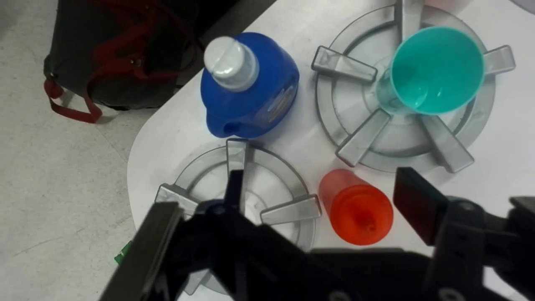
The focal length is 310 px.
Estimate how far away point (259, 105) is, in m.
0.178
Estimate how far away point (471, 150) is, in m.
0.239
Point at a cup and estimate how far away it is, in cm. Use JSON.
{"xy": [429, 82], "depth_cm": 21.0}
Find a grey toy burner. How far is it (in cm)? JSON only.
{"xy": [381, 140], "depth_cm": 24.4}
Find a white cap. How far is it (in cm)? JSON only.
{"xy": [231, 61], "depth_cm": 14.1}
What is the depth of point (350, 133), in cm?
25.0
